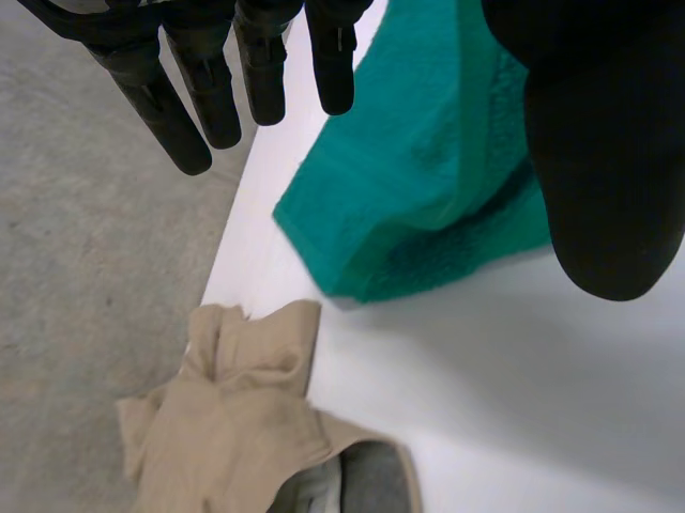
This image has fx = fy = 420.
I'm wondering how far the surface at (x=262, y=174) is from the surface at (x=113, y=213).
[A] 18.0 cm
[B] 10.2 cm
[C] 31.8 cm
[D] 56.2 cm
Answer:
[A]
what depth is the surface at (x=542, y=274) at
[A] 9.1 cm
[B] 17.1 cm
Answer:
[B]
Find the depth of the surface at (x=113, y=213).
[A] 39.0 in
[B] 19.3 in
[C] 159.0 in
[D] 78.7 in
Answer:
[B]
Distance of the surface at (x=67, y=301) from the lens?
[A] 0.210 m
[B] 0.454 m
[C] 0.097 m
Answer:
[B]
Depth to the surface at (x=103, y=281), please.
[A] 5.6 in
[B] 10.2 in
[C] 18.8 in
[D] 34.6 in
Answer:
[C]
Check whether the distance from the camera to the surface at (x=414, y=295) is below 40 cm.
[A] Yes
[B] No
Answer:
[A]
